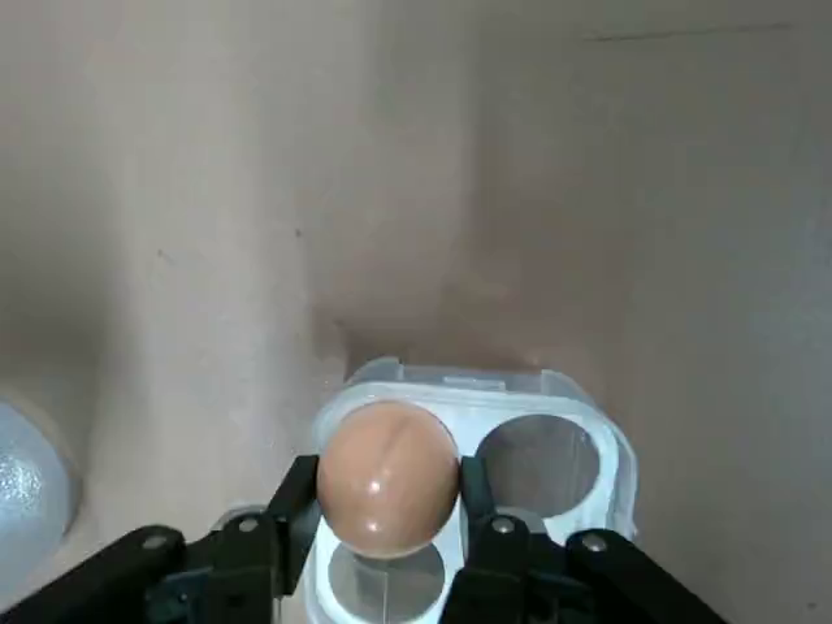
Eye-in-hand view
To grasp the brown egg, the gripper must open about 38 mm.
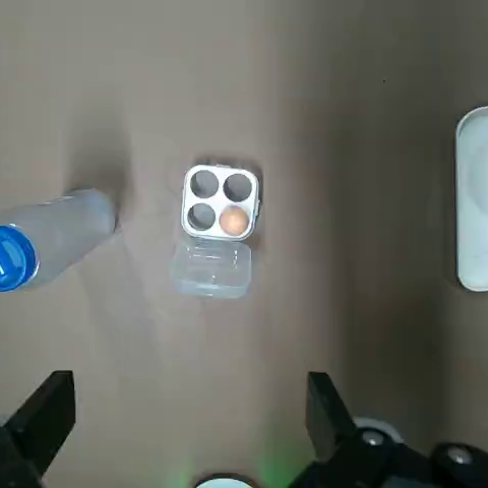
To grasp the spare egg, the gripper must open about 38 mm.
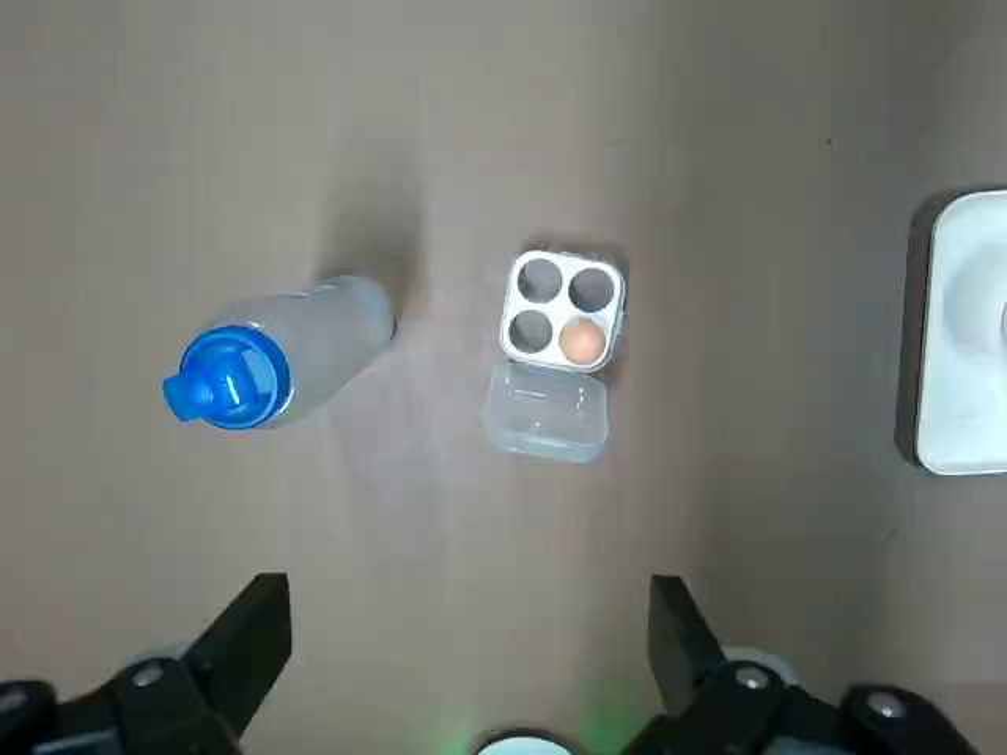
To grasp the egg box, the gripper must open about 95 mm.
